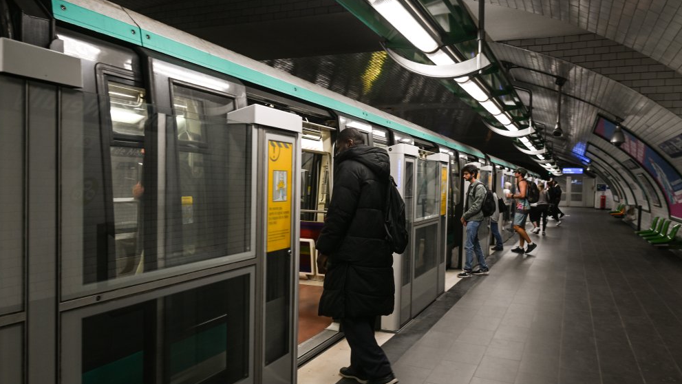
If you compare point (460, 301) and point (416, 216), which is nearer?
point (416, 216)

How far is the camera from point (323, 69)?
9.09 meters

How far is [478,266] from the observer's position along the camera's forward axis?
839 centimetres

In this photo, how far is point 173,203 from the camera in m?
2.09

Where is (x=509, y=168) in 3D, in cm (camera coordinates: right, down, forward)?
(542, -76, 1547)

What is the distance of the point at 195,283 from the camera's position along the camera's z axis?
7.17ft

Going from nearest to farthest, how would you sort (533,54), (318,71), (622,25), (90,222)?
(90,222), (622,25), (533,54), (318,71)

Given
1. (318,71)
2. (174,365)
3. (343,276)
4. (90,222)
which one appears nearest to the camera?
(90,222)

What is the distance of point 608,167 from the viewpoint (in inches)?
764

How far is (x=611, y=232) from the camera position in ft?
53.0

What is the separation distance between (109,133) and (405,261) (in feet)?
12.0

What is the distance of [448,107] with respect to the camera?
1215 centimetres

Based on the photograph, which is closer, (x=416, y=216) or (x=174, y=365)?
(x=174, y=365)

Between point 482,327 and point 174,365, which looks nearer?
point 174,365

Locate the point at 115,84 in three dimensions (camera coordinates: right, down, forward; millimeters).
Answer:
(-973, -465, 2131)

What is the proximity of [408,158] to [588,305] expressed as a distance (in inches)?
124

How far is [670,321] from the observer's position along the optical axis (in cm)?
523

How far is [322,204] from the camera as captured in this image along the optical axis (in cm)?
626

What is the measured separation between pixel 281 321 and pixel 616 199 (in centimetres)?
2884

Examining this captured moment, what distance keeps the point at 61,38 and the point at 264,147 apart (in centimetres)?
103

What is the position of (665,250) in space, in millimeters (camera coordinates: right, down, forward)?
(7723, 1385, 11324)

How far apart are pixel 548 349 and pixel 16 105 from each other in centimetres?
432

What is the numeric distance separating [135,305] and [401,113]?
1227 centimetres
